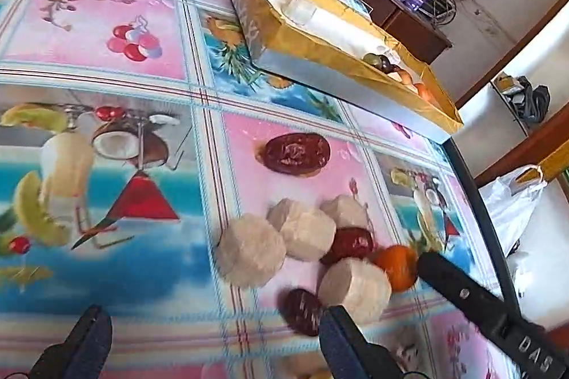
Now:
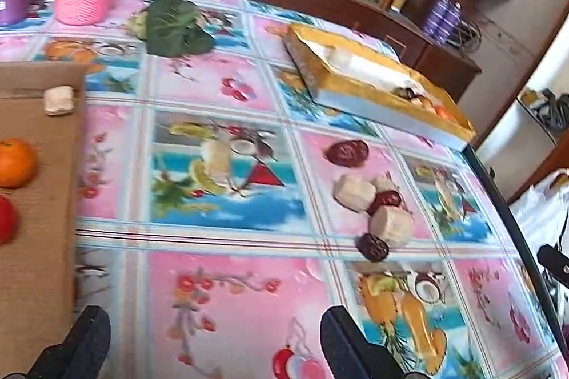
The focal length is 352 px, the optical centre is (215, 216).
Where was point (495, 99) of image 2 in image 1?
[465, 78]
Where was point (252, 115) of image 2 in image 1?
[147, 84]
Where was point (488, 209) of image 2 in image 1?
[471, 227]
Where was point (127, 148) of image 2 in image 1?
out of view
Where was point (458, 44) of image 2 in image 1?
[430, 14]
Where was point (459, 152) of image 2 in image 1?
[440, 146]
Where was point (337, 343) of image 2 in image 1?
on the gripper
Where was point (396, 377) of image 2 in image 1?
on the gripper
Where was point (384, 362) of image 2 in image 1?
on the gripper
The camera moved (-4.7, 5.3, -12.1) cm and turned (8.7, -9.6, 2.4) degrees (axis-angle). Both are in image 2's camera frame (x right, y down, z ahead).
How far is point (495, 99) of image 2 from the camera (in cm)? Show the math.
In image 1: (465, 78)
Lens distortion: too large to triangulate
Depth by eye: about 119.9 cm
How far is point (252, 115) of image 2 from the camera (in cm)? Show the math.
In image 1: (147, 84)
Lens distortion: too large to triangulate
Depth by eye: about 34.3 cm
